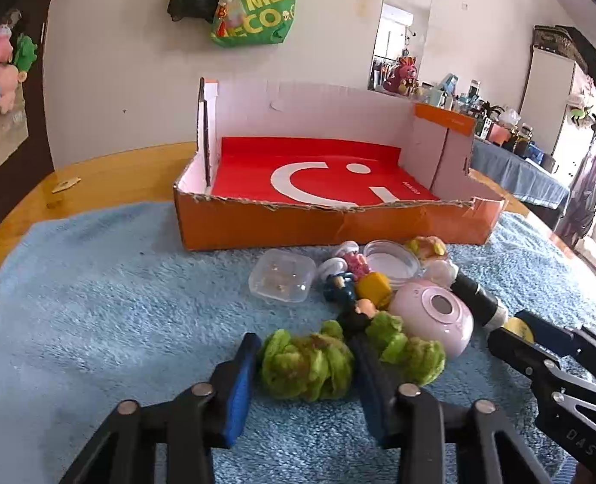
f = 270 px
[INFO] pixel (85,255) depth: 6 inches
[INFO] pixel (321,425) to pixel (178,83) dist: 53 inches
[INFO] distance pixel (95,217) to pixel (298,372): 9 inches
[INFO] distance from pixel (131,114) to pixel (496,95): 85 inches
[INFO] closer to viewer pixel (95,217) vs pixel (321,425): pixel (321,425)
